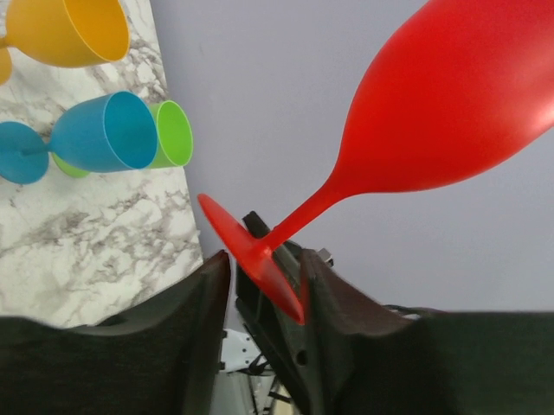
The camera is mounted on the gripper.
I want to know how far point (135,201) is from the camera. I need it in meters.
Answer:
0.598m.
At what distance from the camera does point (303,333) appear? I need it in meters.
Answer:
0.181m.
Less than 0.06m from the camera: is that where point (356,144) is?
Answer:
No.
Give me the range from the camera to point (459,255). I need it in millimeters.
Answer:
712mm.
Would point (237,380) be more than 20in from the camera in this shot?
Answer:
Yes.
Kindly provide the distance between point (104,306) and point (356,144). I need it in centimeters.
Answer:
49.9cm.
